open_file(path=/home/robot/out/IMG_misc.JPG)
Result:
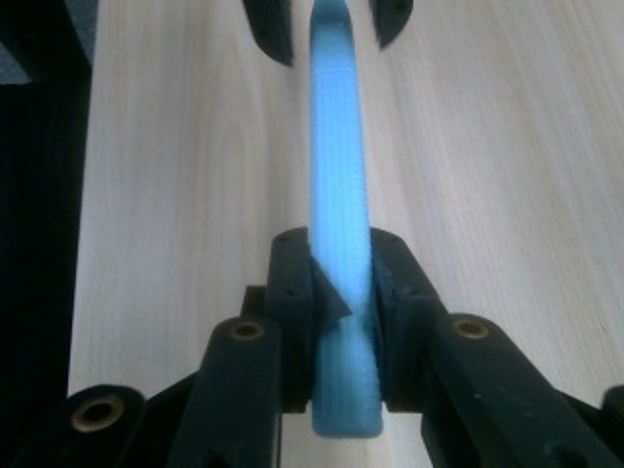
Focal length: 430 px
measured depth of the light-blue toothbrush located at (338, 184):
8.0 cm
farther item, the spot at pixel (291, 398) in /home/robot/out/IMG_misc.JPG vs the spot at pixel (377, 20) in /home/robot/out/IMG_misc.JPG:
The spot at pixel (377, 20) in /home/robot/out/IMG_misc.JPG
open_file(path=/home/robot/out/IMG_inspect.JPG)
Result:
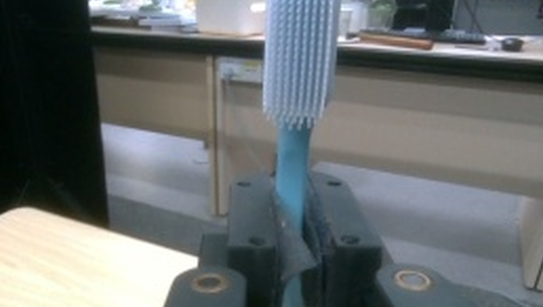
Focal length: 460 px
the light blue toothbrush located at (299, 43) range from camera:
8.0 cm
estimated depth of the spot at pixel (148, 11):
189.3 cm
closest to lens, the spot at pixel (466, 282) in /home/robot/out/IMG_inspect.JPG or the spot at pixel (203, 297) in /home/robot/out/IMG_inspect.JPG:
The spot at pixel (203, 297) in /home/robot/out/IMG_inspect.JPG
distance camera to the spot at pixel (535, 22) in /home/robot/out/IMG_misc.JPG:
19.0 cm
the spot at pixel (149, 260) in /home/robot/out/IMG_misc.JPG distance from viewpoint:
16.4 cm
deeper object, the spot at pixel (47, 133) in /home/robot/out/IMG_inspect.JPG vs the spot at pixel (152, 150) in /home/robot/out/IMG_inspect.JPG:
The spot at pixel (152, 150) in /home/robot/out/IMG_inspect.JPG
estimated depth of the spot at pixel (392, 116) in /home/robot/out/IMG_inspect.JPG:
148.7 cm
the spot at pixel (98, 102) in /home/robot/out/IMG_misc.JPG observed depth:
19.0 cm
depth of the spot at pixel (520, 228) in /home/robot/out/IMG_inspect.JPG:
176.9 cm
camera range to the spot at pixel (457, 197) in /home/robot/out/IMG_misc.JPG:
16.6 cm
